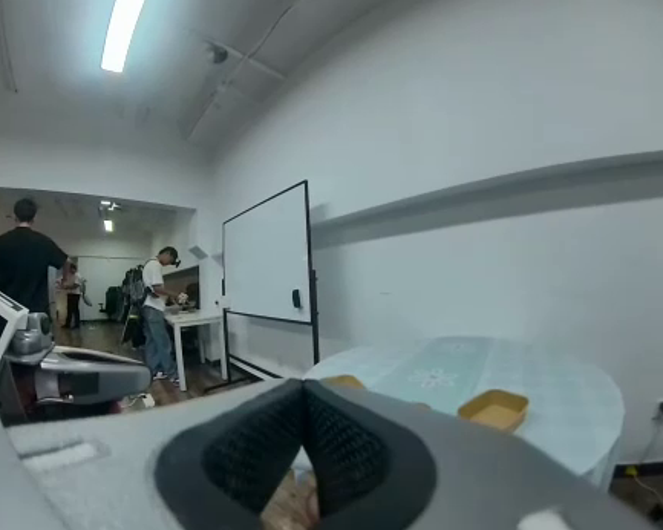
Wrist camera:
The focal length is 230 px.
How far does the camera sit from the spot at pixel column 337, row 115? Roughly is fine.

149 centimeters.

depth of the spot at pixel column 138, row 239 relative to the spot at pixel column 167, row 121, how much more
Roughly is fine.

187 centimeters.

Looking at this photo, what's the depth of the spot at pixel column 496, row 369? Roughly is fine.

66 centimeters.

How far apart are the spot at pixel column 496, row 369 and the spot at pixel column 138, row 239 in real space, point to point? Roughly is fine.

643 centimeters.

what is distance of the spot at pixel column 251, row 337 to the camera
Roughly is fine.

238 centimeters.

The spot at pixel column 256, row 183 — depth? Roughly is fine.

216 centimeters.

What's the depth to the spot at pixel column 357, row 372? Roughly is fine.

79 centimeters.

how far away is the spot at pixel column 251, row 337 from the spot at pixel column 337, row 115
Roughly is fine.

228 centimeters.

